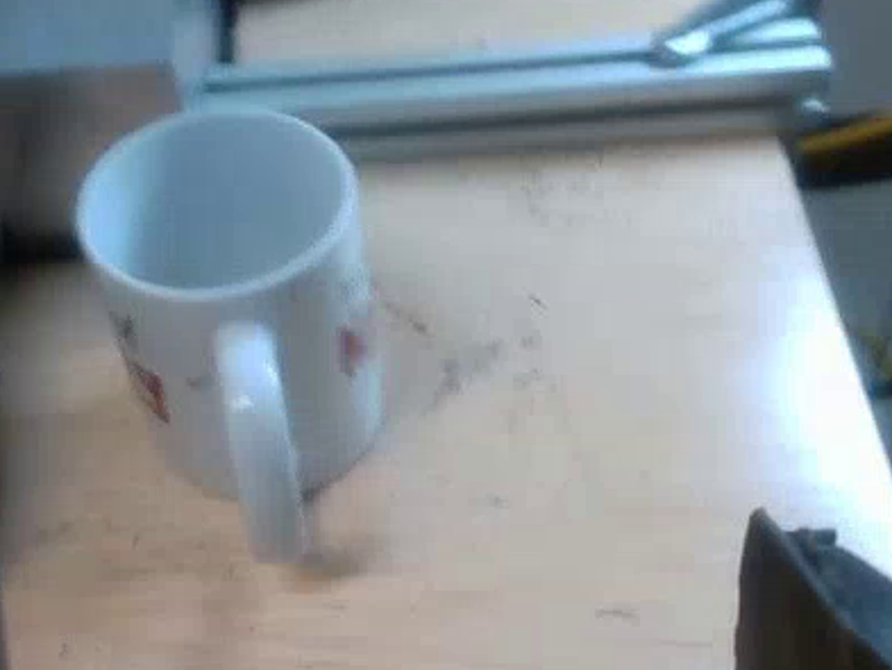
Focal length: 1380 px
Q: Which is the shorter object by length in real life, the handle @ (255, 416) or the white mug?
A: handle
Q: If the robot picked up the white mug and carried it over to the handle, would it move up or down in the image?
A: down
